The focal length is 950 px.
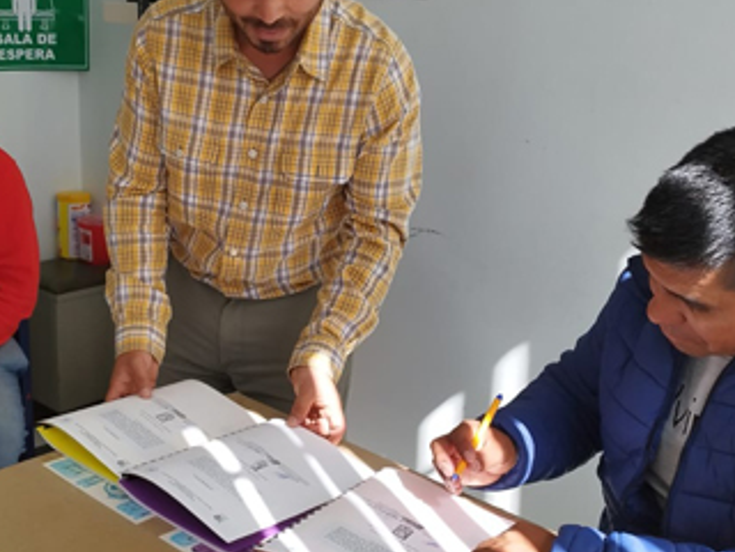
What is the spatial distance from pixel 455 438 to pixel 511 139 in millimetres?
1034

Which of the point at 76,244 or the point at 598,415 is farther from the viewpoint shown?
the point at 76,244

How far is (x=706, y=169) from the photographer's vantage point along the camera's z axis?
41.4 inches

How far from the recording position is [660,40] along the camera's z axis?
1.94 meters

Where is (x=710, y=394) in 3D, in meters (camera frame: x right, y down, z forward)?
(0.42, 0.14, 1.17)

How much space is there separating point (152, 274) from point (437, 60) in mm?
988

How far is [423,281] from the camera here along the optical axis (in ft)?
8.09

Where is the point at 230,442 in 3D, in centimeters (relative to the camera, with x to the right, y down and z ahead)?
(-20, 24, 138)

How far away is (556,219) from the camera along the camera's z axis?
216cm

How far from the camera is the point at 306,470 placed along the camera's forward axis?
1355mm

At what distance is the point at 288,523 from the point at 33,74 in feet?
7.93

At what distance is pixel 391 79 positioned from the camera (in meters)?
1.68

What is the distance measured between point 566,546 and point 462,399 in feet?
4.51

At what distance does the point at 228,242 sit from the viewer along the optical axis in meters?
1.74

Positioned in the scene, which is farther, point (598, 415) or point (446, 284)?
point (446, 284)

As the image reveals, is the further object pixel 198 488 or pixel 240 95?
pixel 240 95

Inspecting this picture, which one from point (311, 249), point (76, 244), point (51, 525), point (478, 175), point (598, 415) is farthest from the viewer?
point (76, 244)

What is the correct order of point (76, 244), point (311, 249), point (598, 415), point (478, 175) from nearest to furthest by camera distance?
point (598, 415)
point (311, 249)
point (478, 175)
point (76, 244)

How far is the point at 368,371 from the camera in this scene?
8.65 feet

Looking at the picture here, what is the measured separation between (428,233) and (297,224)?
75 centimetres

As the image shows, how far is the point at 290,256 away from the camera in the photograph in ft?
5.82

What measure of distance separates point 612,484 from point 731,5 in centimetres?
103

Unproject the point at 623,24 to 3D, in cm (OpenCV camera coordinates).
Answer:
(53, -52, 198)
